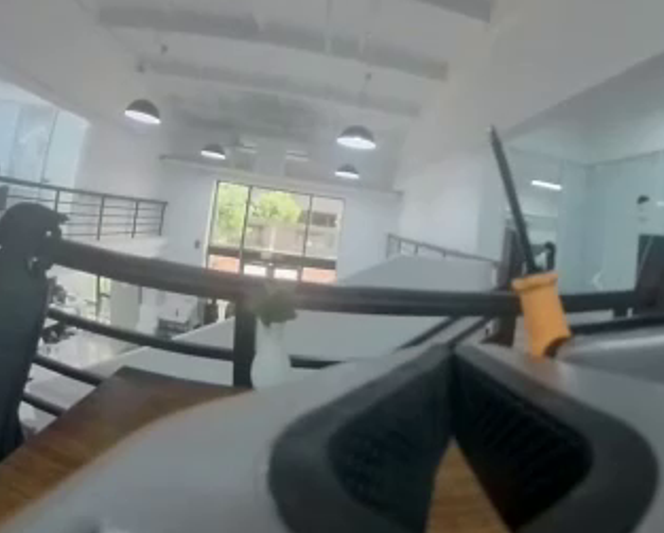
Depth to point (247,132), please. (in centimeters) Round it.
677
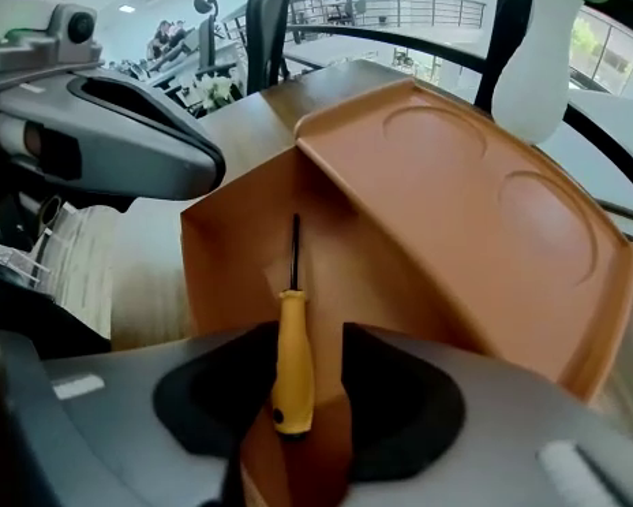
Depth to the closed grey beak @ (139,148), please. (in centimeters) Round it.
5
